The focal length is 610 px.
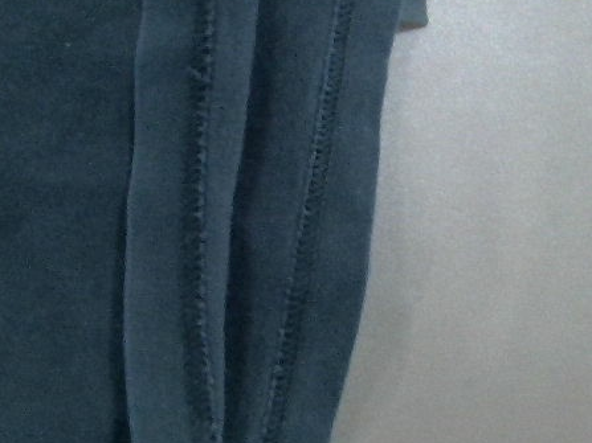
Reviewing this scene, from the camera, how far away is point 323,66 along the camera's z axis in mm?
176

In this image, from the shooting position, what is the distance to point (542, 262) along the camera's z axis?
0.196m

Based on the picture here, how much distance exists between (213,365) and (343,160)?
6.8cm

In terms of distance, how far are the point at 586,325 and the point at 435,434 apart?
0.060 meters

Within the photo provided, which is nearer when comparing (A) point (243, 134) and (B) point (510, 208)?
(A) point (243, 134)

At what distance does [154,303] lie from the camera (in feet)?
0.531

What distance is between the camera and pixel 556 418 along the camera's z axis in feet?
0.629

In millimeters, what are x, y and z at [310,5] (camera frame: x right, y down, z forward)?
(4, -61, 178)

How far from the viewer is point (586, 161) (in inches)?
7.95

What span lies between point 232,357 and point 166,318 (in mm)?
21

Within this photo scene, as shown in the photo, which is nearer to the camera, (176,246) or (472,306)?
(176,246)

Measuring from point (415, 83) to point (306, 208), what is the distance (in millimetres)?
56

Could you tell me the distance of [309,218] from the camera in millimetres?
171

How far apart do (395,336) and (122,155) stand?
0.096 meters

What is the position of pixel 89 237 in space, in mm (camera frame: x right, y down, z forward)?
(-57, 4, 166)

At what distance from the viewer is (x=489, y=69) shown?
19.9 cm

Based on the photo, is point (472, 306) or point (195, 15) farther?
point (472, 306)

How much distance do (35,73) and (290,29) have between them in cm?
7.2

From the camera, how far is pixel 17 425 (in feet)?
0.515

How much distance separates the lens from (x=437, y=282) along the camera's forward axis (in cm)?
18.9

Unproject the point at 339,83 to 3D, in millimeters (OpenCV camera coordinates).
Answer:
(12, -39, 177)
